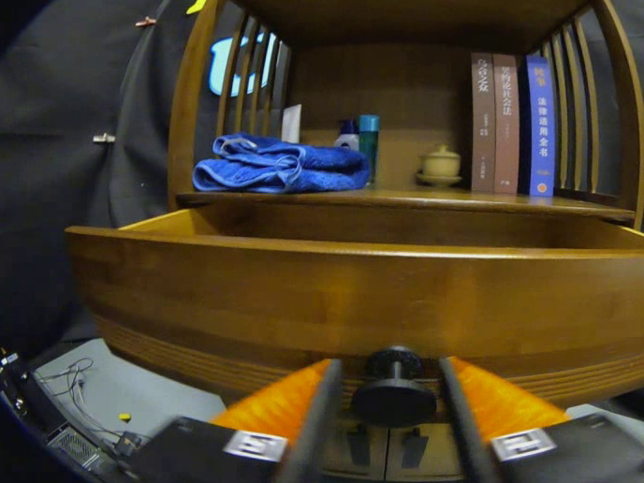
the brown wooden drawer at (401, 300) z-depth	13.9 cm
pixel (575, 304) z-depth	11.7 cm
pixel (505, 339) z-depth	13.1 cm
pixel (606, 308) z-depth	11.2 cm
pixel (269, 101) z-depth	52.8 cm
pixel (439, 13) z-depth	36.1 cm
